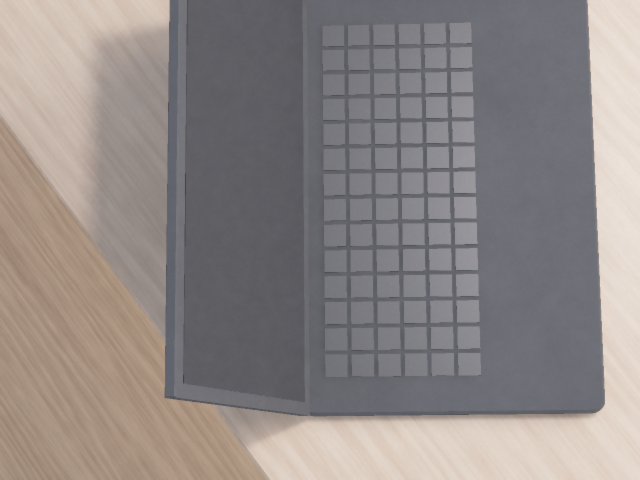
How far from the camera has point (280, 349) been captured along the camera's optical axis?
983 millimetres

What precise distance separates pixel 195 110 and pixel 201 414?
40.96 inches

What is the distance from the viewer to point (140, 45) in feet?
3.575

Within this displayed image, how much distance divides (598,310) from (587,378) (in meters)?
0.050

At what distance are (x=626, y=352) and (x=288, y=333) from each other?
0.245 metres

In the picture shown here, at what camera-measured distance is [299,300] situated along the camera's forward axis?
1.019m

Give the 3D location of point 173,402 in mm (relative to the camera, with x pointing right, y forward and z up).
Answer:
(-194, 1891, -215)

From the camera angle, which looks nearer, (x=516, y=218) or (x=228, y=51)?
(x=228, y=51)

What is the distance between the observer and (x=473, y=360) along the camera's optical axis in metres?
1.021

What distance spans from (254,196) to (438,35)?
0.207m

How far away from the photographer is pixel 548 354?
40.18 inches

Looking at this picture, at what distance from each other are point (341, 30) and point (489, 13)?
0.111 metres

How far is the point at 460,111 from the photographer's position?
3.462ft

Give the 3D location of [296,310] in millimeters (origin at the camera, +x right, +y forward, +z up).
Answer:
(-17, 1013, -50)

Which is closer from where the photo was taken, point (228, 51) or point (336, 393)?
point (228, 51)

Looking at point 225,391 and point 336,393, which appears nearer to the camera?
point 225,391

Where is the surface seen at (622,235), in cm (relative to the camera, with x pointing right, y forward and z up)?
(22.1, 104.6, 0.3)

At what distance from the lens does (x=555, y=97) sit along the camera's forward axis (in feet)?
3.461

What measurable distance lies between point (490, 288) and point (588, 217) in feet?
0.290

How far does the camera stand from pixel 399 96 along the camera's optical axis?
106.1 centimetres

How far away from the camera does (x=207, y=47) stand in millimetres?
919
